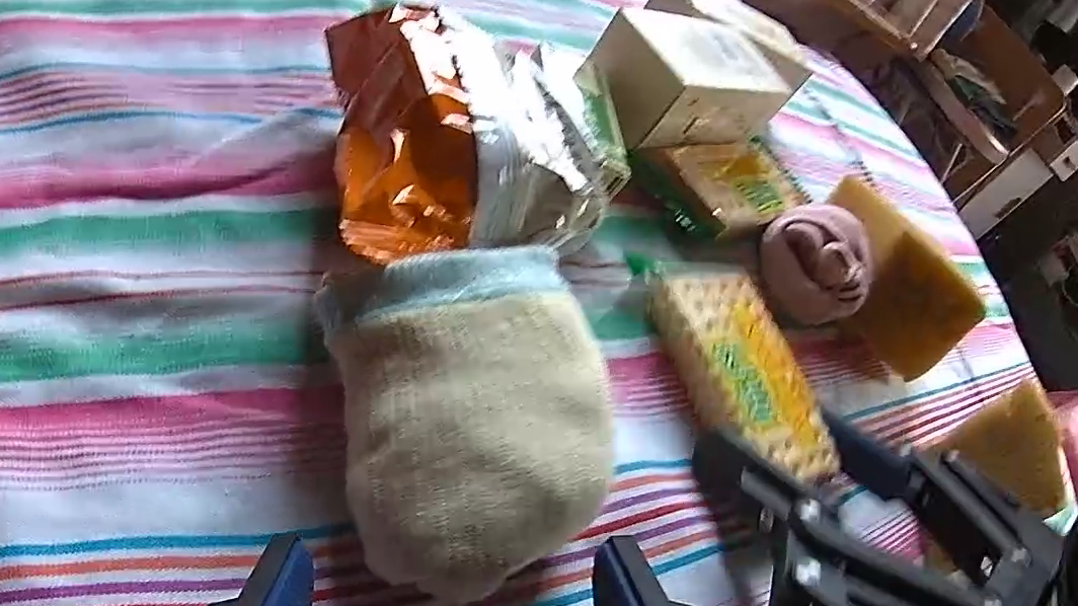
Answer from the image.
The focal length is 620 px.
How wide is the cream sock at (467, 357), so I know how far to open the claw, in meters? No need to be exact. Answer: 0.06 meters
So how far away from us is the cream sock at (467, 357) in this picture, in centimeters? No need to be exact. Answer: 13 centimeters
